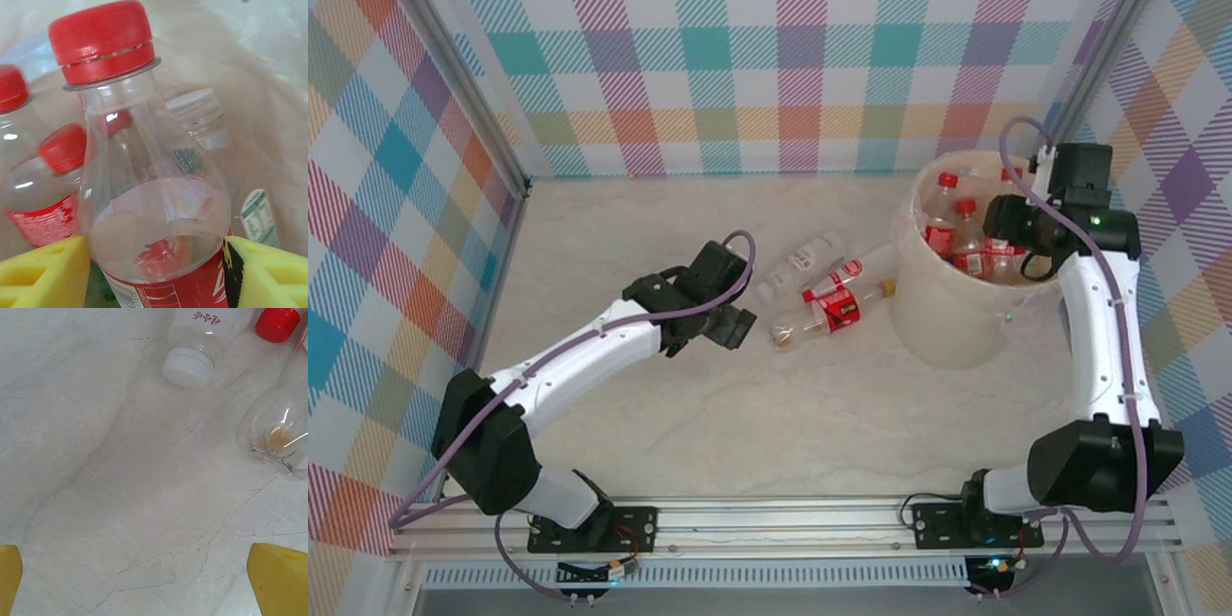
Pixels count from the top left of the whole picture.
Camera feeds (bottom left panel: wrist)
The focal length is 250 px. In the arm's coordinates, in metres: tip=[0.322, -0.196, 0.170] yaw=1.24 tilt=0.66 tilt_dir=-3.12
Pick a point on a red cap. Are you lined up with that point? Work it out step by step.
Red cap: at (276, 324)
Spot straight below the gripper: (173, 524)
Error right in the picture: about 0.092 m
Error up in the picture: about 0.163 m
Picture right, in the arm's axes = (cos(yaw), sin(yaw)) = (cos(1.24), sin(1.24)) = (0.325, 0.946)
Picture up, in the arm's axes = (-sin(yaw), cos(yaw)) = (-0.946, 0.325)
Move = error right * picture right + error up * picture up = 0.092 * (0.325, 0.946) + 0.163 * (-0.946, 0.325) = (-0.124, 0.140) m
New position = tip + move = (0.322, -0.196) + (-0.124, 0.140) = (0.198, -0.056) m
Distance to move = sqrt((-0.124)^2 + 0.140^2) = 0.187 m
Lined up (within 0.02 m)? 0.187 >= 0.02, so no
